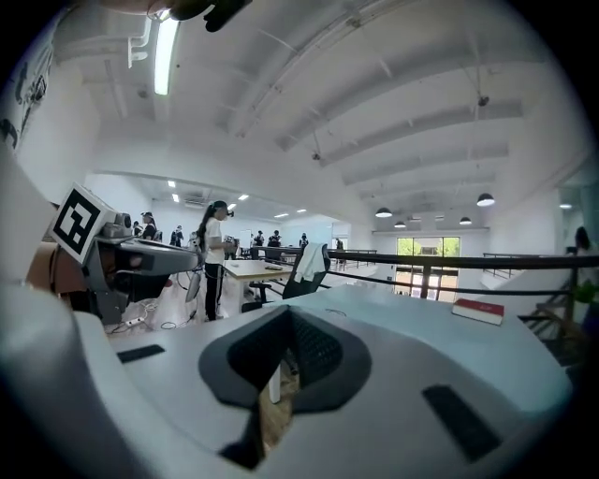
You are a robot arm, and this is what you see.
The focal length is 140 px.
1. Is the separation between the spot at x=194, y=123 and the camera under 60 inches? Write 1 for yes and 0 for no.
0
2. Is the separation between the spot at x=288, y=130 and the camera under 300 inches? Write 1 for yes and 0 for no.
1
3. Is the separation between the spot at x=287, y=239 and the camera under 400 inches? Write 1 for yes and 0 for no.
1
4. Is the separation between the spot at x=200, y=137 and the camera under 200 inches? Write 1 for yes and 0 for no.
1
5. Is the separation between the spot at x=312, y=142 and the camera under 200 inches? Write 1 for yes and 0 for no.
1
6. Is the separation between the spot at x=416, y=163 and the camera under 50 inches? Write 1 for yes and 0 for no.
0
